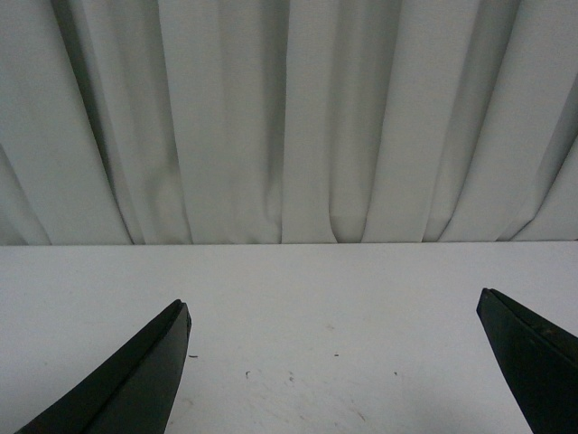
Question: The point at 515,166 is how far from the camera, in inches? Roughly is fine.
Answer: 18 inches.

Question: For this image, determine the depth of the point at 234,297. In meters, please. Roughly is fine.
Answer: 0.48 meters.

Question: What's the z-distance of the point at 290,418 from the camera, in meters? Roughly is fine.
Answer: 0.34 meters.

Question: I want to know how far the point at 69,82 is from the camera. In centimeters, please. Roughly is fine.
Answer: 43 centimeters.

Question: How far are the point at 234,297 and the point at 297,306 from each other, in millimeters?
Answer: 86 millimeters.

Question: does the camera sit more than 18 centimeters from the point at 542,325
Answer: Nope.

